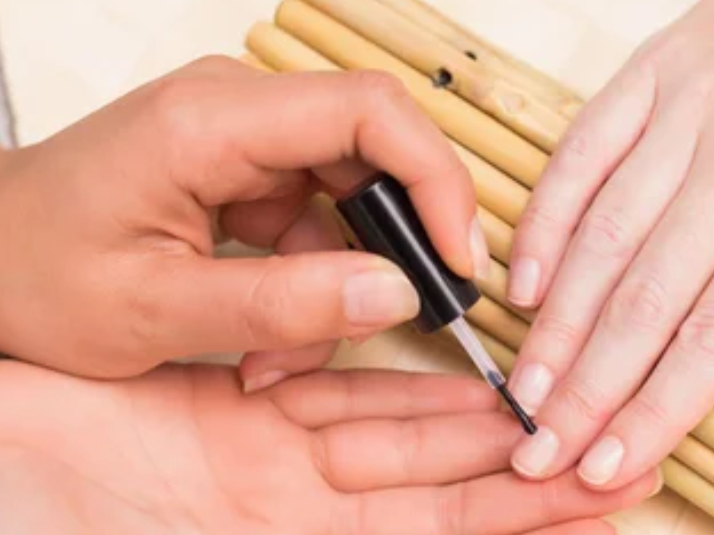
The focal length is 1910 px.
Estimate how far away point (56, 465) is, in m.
0.497
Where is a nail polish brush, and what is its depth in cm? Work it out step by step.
Pixel: (422, 270)
Opposite edges: (360, 186), (534, 430)
Size in the image = √((534 − 360)² + (430 − 186)²) = 300 px
Real size ≈ 7.8 cm
Distance from the camera = focal length × real size ÷ size in the image = 1910 × 7.8 ÷ 300 = 49.7 cm
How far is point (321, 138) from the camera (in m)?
0.492
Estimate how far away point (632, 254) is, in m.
0.530
